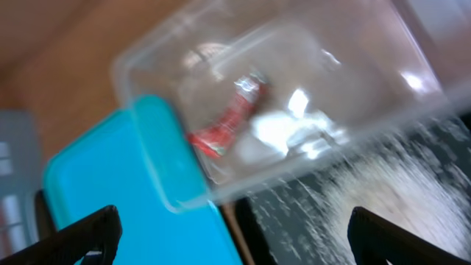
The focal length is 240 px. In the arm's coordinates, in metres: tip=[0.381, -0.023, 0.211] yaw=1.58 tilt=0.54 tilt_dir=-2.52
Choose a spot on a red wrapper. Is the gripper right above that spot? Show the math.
Red wrapper: pixel (211, 139)
Where the gripper would land: (290, 161)
Gap right in the image ≈ -0.104 m
Gap up in the image ≈ 0.025 m
Image right, in the arm's axes = (cos(yaw), sin(yaw)) = (cos(1.58), sin(1.58)) = (-0.009, 1.000)
Image up, in the arm's axes = (-sin(yaw), cos(yaw)) = (-1.000, -0.009)
Move = gap right × image right + gap up × image up = -0.104 × (-0.009, 1.000) + 0.025 × (-1.000, -0.009) = (-0.024, -0.104) m
New position = tip + move = (0.381, -0.023) + (-0.024, -0.104) = (0.357, -0.127) m
Length of the move = √((-0.024)² + (-0.104)²) = 0.107 m
Lined up (within 0.02 m)? 0.107 ≥ 0.02, so no
